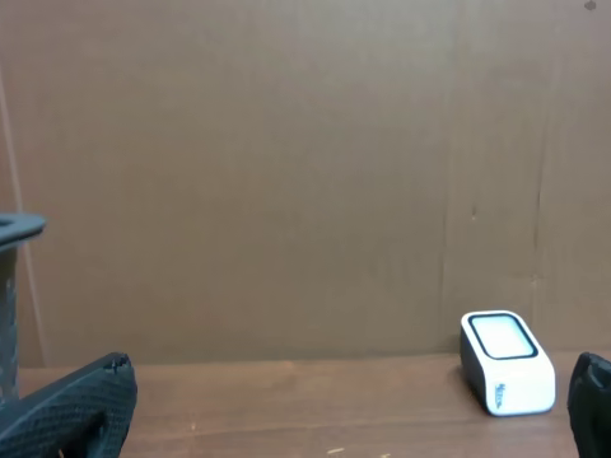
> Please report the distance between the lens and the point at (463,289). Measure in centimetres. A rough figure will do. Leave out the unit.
63
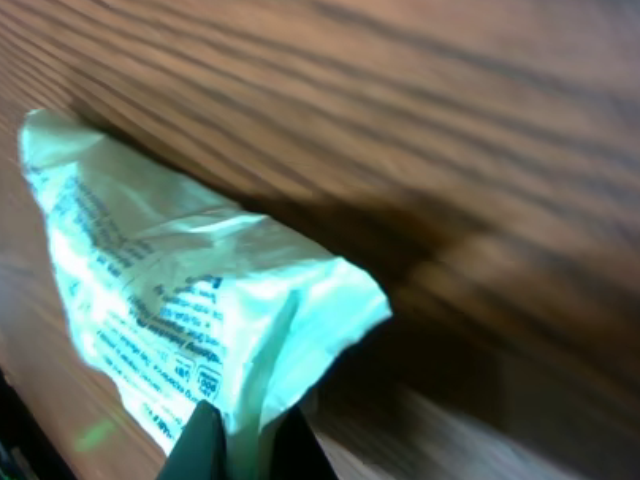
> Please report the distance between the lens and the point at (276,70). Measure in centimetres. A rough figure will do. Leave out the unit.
9
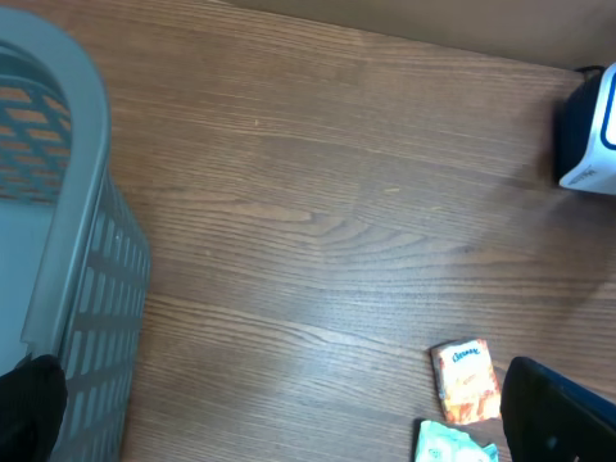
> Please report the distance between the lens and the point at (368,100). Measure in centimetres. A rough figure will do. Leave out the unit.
52
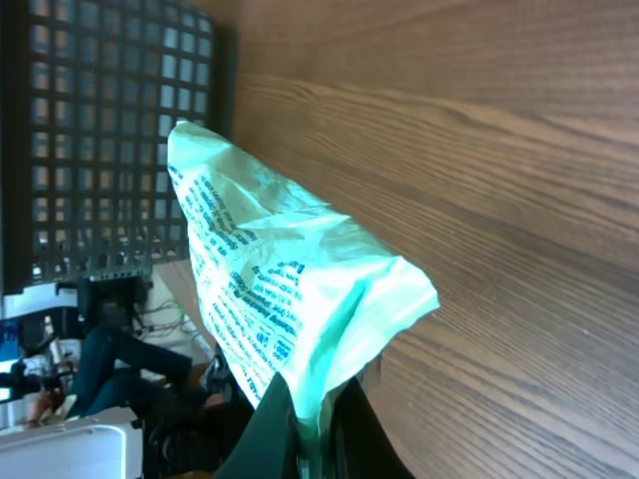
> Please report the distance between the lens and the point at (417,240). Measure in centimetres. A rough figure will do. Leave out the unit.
35
